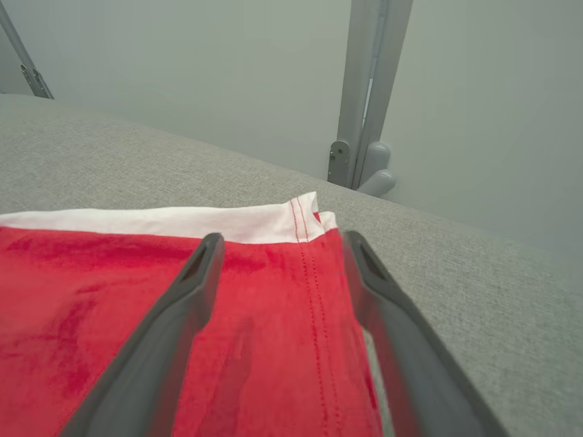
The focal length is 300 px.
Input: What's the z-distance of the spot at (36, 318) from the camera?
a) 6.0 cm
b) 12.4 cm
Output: b
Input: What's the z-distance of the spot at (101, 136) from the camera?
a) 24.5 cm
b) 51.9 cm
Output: a
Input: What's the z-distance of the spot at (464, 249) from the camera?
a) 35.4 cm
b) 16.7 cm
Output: b
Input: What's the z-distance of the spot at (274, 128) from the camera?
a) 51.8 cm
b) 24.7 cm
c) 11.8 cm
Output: a
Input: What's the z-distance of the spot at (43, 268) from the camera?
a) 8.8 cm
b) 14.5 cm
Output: b
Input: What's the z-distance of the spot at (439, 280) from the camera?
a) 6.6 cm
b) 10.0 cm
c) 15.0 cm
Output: c
